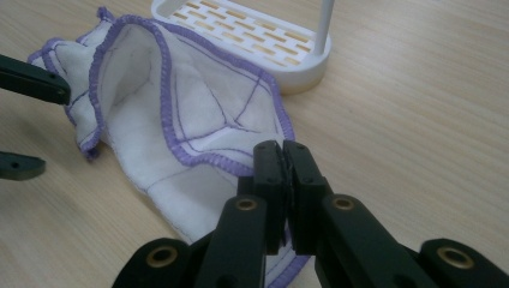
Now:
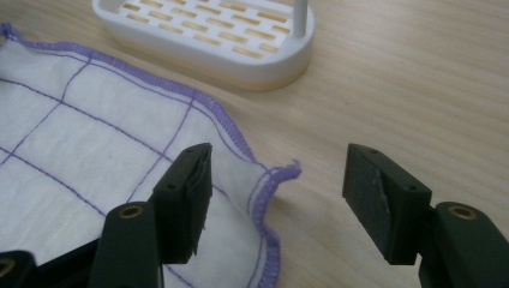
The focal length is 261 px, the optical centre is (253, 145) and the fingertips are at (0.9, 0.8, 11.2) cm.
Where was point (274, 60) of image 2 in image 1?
[296, 70]
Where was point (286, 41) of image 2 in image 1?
[306, 57]
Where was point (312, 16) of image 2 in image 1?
[330, 40]
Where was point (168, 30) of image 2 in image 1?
[211, 37]
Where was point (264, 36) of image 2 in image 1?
[289, 51]
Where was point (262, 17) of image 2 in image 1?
[288, 36]
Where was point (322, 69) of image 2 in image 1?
[332, 82]
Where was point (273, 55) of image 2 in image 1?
[295, 66]
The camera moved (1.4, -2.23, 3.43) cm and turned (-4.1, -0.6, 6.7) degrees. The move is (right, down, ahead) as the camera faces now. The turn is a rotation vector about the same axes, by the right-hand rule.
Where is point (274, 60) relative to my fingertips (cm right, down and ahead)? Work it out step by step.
In image 1: (296, 70)
Lens distortion: small
Corrected for the turn = (296, 70) rotated by (4.1, 0.6, -6.7) degrees = (289, 44)
Shift in y = 44 - 60 = -16 px
Pixels from centre = 44 - 145 = -101 px
Depth = (focal length · move down - pixels from centre · move ahead) / shift = (261 · (-2.23) - (-101) · 3.43) / (-16) = (-582.03 - (-346.43)) / (-16) = -235.6 / (-16) = 14.7 cm
Right of the camera = (x - centre x) · depth / focal length = (274 - 253) · 14.7 / 261 = 1.2 cm
Down from the camera = (y - centre y) · depth / focal length = (60 - 145) · 14.7 / 261 = -4.8 cm
Offset = (right, down, depth) - fingertips = (1.2, -4.8, 14.7) - (0.9, 0.8, 11.2) = (0.3, -5.6, 3.5) cm
Is that point where the fingertips would close? no
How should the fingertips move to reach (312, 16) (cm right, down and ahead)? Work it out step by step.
In image 1: (330, 40)
Lens distortion: small
Corrected for the turn = (330, 40) rotated by (4.1, 0.6, -6.7) degrees = (321, 8)
Shift in x = 321 - 312 = 9 px, too small to triangulate
Estimated depth ≈ 15.4 cm
Right of the camera = (x - centre x) · depth / focal length = (312 - 253) · 15.4 / 261 = 3.5 cm
Down from the camera = (y - centre y) · depth / focal length = (16 - 145) · 15.4 / 261 = -7.6 cm
Offset = (right, down, depth) - fingertips = (3.5, -7.6, 15.4) - (0.9, 0.8, 11.2) = (2.6, -8.4, 4.2) cm
Is that point where the fingertips would close? no
